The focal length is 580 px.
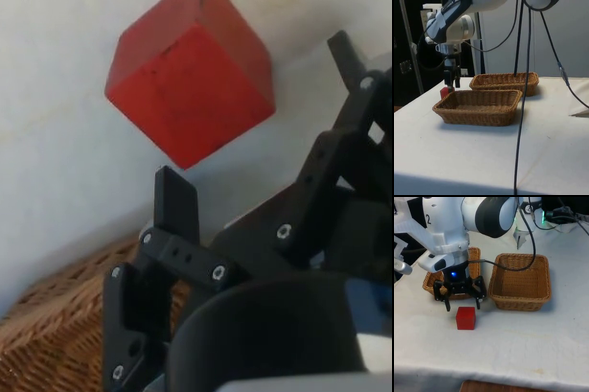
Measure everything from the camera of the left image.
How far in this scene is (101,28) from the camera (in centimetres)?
26.2

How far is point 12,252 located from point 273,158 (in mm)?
179

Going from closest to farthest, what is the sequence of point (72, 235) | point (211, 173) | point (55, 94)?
1. point (55, 94)
2. point (211, 173)
3. point (72, 235)

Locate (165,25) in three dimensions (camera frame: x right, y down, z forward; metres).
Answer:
(-0.012, -0.065, 0.222)

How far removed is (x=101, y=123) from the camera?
0.972 ft

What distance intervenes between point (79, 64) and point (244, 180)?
4.16 inches

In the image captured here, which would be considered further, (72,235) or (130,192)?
(72,235)

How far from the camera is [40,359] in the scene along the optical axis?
412mm

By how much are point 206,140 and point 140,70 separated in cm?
4.0

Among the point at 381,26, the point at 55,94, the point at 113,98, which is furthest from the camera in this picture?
the point at 55,94

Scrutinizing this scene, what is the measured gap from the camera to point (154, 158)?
0.31m

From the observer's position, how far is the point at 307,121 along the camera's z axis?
0.944ft

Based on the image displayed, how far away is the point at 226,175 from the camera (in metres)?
0.31

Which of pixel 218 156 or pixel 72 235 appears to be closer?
pixel 218 156

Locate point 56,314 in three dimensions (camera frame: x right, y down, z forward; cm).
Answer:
(-7.3, 6.1, 30.2)

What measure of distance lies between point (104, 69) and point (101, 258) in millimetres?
124

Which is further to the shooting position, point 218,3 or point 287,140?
point 287,140

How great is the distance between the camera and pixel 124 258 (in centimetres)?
33.0

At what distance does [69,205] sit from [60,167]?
0.03 meters

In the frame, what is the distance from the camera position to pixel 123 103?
225mm

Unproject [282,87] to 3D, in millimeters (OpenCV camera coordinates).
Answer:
(41, -51, 276)

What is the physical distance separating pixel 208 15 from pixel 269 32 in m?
0.05

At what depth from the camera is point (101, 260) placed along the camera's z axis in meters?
0.35
